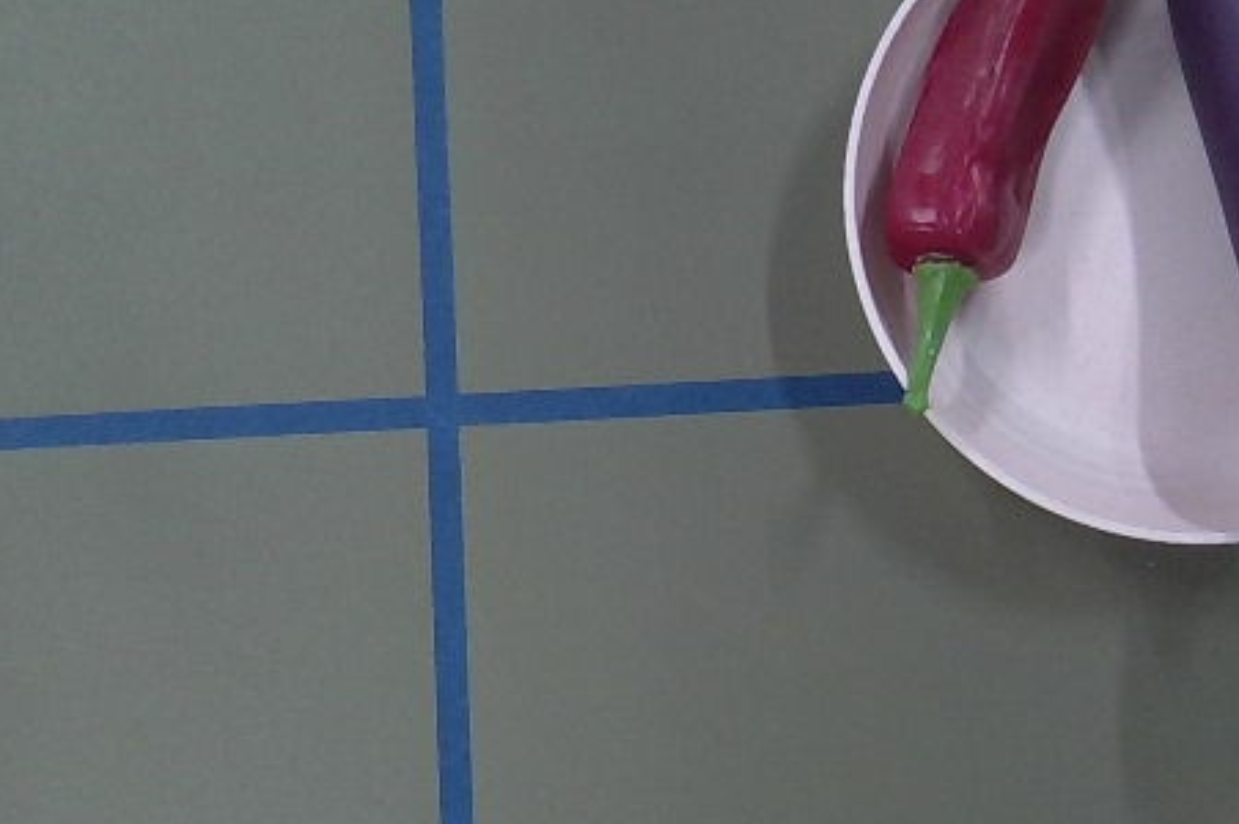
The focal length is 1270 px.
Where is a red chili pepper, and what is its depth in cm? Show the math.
Position in the image: (1015, 42)
Endpoints: (914, 119), (1040, 164)
Apparent size = √((1040 - 914)² + (164 - 119)²) = 134 px
Real size ≈ 3.8 cm
Distance from the camera = focal length · real size / apparent size = 1270 · 3.8 / 134 = 36.0 cm
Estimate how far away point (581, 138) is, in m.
0.39
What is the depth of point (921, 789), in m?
0.38
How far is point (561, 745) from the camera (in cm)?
38.7
